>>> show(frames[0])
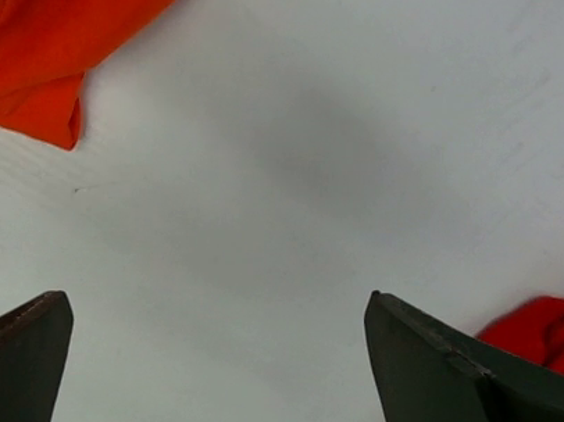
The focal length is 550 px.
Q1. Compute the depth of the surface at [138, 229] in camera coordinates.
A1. Approx. 26.0 centimetres.

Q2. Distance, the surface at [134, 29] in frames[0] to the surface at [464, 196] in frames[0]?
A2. Approx. 18.1 centimetres.

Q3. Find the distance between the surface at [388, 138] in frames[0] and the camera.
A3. Approx. 26.9 centimetres.

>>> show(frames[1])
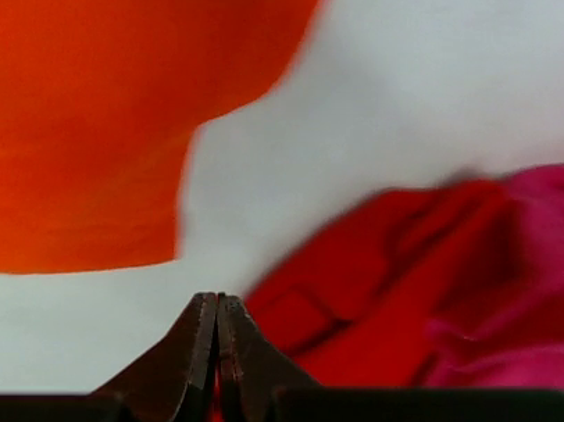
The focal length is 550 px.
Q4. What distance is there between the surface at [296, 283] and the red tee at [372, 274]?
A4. Approx. 3.0 centimetres.

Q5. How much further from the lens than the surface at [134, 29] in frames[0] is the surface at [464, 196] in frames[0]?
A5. Approx. 8.5 centimetres.

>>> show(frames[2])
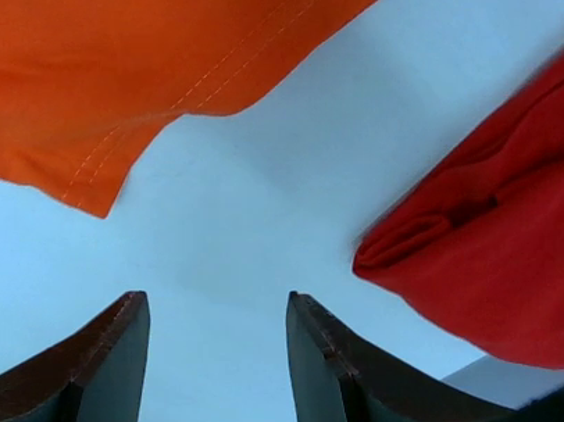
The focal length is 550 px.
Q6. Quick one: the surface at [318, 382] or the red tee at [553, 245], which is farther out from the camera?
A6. The red tee at [553, 245].

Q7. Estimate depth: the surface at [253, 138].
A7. Approx. 20.8 centimetres.

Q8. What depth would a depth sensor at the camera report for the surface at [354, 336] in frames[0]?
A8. Approx. 30.8 centimetres.

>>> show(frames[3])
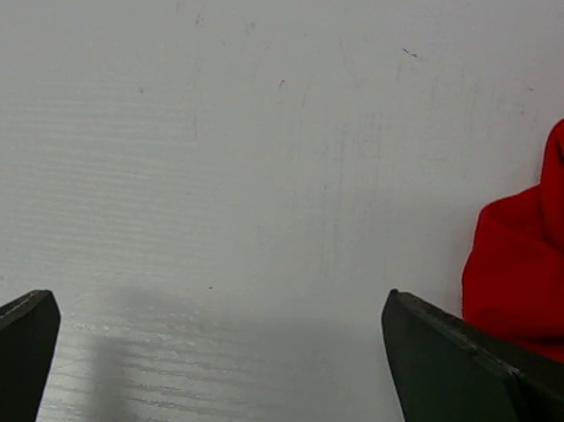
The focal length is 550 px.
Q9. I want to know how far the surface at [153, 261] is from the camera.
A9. Approx. 18.5 centimetres.

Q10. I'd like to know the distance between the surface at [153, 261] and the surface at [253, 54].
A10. Approx. 9.7 centimetres.

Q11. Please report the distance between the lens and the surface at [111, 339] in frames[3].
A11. Approx. 17.3 centimetres.

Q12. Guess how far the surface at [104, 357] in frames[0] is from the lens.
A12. Approx. 28.2 centimetres.

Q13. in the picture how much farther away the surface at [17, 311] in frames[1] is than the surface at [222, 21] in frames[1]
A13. Approx. 4.1 centimetres.

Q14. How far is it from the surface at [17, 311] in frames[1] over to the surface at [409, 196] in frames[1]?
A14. Approx. 15.7 centimetres.

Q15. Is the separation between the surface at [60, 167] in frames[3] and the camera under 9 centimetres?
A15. No.

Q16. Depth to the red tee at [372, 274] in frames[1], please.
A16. Approx. 21.9 centimetres.

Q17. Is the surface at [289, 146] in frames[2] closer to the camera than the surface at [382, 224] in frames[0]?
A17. Yes.

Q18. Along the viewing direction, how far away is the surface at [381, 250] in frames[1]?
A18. Approx. 22.0 centimetres.

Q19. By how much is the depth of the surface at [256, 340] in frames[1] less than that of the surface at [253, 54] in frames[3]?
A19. 12.4 centimetres.

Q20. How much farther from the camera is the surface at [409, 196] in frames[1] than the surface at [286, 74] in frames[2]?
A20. 4.7 centimetres.

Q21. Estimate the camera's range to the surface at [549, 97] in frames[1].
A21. Approx. 22.3 centimetres.

